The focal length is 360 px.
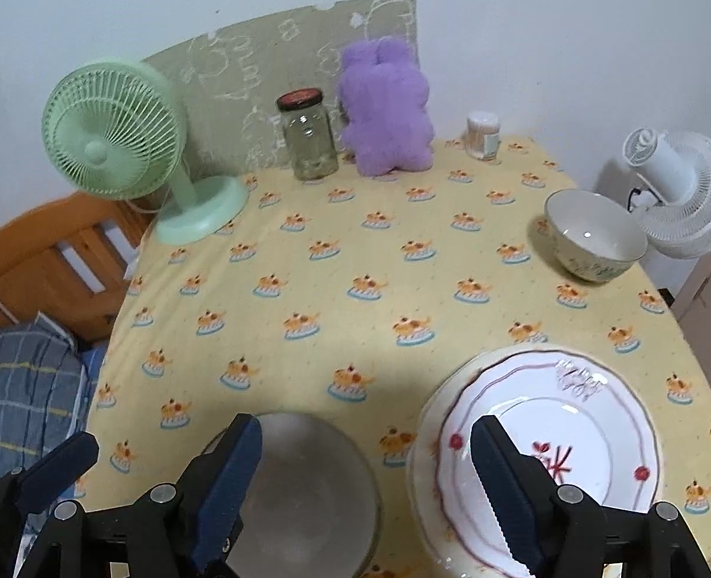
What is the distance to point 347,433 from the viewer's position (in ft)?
0.956

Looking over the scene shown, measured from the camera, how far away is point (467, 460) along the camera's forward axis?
0.220m

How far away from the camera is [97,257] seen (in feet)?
2.239

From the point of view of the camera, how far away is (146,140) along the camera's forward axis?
13.93 inches

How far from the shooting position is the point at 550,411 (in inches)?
9.73

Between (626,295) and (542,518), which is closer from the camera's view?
(542,518)

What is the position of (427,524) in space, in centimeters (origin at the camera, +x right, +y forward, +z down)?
(4.7, 19.7, 15.2)

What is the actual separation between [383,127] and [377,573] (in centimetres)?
53.3

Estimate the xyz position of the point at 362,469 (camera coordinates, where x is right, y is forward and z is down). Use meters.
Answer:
(0.004, 0.188, 0.102)

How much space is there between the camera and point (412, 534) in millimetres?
226

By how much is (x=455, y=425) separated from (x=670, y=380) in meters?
0.260

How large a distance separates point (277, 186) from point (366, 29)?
0.304 m

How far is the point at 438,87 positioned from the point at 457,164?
15.3cm

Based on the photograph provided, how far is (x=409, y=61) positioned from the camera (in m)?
0.480

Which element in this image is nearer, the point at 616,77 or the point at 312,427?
the point at 312,427

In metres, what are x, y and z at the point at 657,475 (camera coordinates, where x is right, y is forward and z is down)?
(0.223, 0.169, 0.130)

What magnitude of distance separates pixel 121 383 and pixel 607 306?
0.572 meters

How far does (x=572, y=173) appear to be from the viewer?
26.93 inches

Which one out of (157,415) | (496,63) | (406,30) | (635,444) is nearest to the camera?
(635,444)

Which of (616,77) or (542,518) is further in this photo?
(616,77)

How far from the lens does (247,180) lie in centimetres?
60.9

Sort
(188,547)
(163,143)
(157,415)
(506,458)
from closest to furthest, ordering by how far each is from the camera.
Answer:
(188,547)
(506,458)
(157,415)
(163,143)

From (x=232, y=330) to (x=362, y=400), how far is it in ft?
0.565
